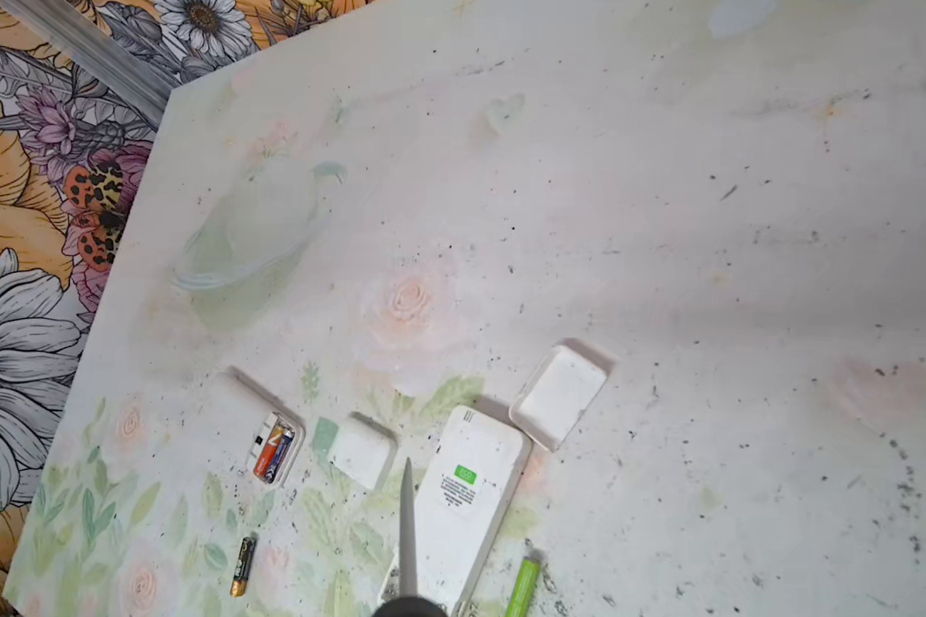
Could you tell me the width of the big cover @ x=558, y=398? Reply in plain English.
=> Side to side, the width of the big cover @ x=558, y=398 is about 3.8 cm.
Work out whether the gold-ended battery @ x=242, y=565 or the big cover @ x=558, y=398 is the more distant one. Reply in plain English.
=> As for the gold-ended battery @ x=242, y=565 and the big cover @ x=558, y=398, the farther away is the gold-ended battery.
What size is the big cover @ x=558, y=398 along its longest edge? Reply in plain English.
=> Based on the photo, the length of the big cover @ x=558, y=398 is estimated at 5.8 cm.
which is nearer, the green battery @ x=521, y=598 or the small cover @ x=364, y=453
Reply in plain English.
=> Depth-wise, of the green battery @ x=521, y=598 and the small cover @ x=364, y=453, the nearer is the green battery.
